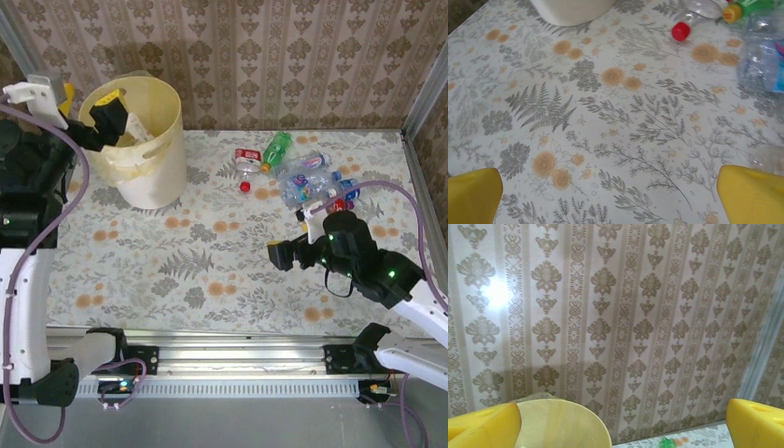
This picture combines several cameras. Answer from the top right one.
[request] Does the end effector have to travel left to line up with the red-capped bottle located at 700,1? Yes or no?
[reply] No.
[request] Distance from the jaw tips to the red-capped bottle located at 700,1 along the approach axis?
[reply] 0.37 m.
